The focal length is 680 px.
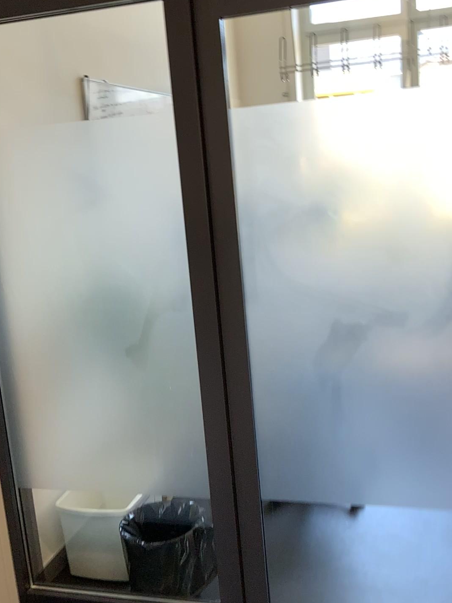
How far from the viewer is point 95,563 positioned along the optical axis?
2632 mm

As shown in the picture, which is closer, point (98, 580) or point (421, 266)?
point (421, 266)

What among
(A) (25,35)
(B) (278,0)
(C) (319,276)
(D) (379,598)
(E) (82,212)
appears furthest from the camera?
(A) (25,35)

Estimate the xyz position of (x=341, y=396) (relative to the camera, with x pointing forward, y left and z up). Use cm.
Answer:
(206, -35, -29)

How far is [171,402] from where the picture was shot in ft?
7.28

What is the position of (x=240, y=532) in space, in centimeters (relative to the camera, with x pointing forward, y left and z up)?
(224, -5, -76)

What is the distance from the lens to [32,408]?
7.84 ft

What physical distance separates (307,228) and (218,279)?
31 cm

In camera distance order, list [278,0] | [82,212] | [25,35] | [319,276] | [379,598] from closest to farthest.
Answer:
[278,0], [319,276], [82,212], [379,598], [25,35]

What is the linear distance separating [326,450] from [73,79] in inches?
75.3

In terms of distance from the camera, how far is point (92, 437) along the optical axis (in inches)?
91.5

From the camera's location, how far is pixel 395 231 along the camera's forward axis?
1903 mm

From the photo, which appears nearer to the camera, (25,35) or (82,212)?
(82,212)

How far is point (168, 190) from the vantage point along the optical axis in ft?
6.69

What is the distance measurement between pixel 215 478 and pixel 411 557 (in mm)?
946

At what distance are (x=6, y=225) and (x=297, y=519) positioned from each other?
1723 millimetres

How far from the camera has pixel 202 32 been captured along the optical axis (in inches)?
74.7

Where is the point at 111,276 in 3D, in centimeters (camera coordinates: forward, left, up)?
(216, 37, 8)

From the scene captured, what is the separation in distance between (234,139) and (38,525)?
67.8 inches

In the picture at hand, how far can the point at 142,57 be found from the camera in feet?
11.2

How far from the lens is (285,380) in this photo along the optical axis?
2.10 metres

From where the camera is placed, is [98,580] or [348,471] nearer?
[348,471]

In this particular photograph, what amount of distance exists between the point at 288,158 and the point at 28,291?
99cm
